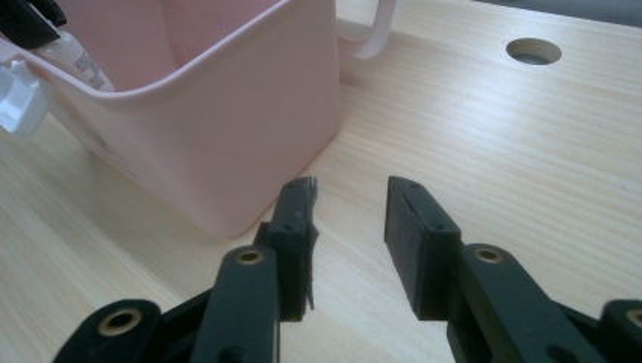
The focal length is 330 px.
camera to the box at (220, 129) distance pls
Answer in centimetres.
16.9cm
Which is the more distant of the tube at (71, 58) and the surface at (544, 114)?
the surface at (544, 114)
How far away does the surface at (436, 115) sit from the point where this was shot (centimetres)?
28.7cm
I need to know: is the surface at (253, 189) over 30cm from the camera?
no
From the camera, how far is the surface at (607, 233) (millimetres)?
205mm
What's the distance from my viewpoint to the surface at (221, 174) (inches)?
7.4in
